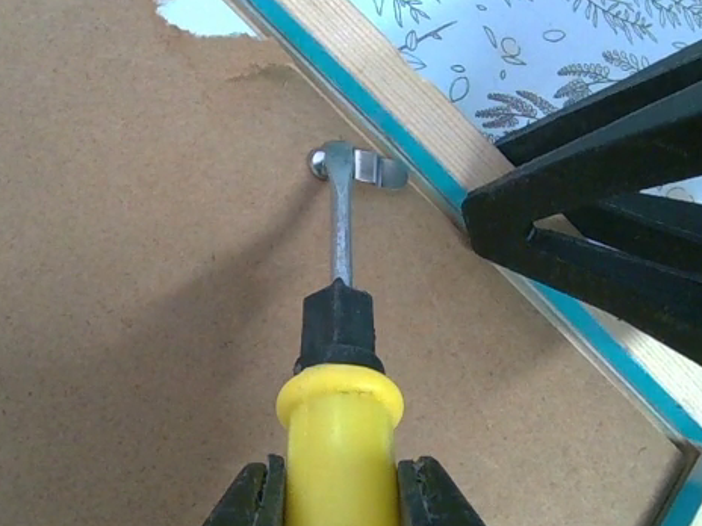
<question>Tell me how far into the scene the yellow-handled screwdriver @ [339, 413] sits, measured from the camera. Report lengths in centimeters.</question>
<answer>9.1 centimeters</answer>
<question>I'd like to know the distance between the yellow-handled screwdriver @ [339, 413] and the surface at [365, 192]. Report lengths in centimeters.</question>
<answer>7.1 centimeters</answer>
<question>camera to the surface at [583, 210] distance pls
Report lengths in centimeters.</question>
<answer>15.0 centimeters</answer>
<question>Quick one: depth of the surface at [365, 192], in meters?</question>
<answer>0.151 meters</answer>
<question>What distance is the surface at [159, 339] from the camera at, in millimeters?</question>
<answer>128 millimeters</answer>
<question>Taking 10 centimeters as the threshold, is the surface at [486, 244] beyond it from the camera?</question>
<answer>yes</answer>
